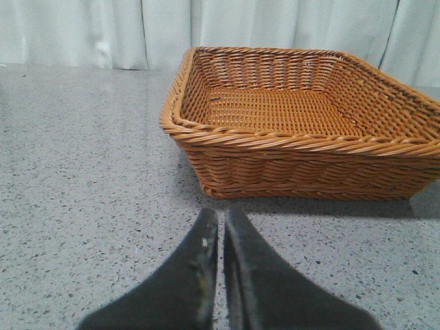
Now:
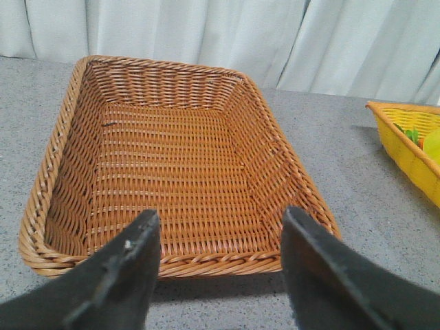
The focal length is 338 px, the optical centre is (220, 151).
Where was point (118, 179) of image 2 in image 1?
hidden
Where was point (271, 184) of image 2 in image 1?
[393, 125]
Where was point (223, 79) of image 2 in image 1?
[321, 59]
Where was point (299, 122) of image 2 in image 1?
hidden
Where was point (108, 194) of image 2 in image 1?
hidden
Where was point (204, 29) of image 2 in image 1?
[296, 28]
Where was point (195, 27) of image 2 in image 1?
[287, 26]
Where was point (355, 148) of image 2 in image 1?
out of view
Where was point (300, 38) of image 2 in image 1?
[397, 24]
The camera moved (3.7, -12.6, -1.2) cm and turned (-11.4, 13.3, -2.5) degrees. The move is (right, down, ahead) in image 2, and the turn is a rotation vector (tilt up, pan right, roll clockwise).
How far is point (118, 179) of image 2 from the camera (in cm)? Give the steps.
Same point in image 1: hidden, so can't triangulate
Estimated depth ~ 36.1 cm
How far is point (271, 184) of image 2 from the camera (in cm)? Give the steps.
Same point in image 1: (393, 125)
Lens distortion: small
Corrected for the turn = (393, 125) rotated by (11.4, -13.3, 2.5) degrees = (309, 66)
Disparity in y = 66 - 184 = -118 px
Pixels from centre = 66 - 151 = -85 px
Depth = (focal length * move down - pixels from centre * move ahead) / disparity = (338 * (-12.6) - (-85) * (-1.2)) / (-118) = (-4258.8 - 102) / (-118) = -4360.8 / (-118) = 37.0 cm
